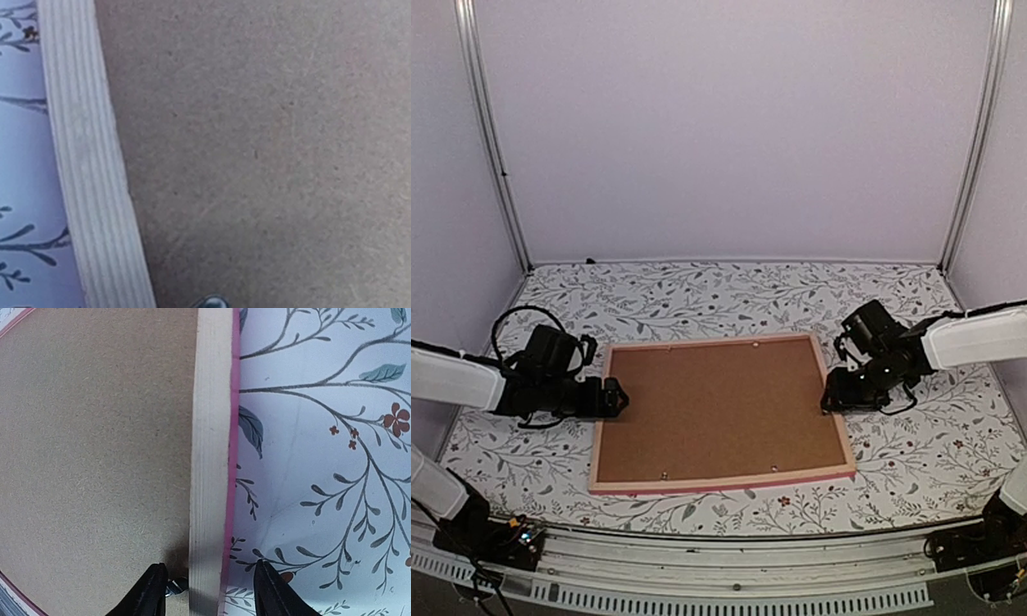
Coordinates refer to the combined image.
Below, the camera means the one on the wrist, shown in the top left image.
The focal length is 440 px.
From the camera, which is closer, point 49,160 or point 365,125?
point 49,160

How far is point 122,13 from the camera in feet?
0.405

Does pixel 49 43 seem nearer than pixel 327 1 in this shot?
Yes

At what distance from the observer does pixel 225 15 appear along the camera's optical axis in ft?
0.437

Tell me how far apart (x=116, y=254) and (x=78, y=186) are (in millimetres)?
18

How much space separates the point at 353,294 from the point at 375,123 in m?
0.056

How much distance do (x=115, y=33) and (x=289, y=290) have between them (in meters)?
0.086

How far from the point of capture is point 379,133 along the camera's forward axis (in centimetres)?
13.9

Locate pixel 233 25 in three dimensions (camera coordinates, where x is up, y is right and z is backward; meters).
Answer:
(0.040, 0.008, -0.133)

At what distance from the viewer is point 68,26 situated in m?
0.112

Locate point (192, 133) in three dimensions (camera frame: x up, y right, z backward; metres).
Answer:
(0.006, -0.004, -0.120)

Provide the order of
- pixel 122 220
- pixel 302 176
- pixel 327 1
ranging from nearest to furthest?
pixel 122 220 < pixel 302 176 < pixel 327 1

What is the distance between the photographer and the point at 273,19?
13.8 cm

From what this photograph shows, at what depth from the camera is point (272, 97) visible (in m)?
0.130

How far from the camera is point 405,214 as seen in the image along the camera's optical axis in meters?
0.134

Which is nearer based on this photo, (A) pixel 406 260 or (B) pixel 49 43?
(B) pixel 49 43

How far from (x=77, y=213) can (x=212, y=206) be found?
3.5cm

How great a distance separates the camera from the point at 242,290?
0.367 feet

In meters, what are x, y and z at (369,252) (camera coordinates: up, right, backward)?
(-0.029, 0.050, -0.127)

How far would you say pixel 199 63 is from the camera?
126 mm

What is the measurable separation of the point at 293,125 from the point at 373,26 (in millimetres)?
57

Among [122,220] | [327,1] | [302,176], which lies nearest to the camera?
[122,220]

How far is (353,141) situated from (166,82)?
61mm
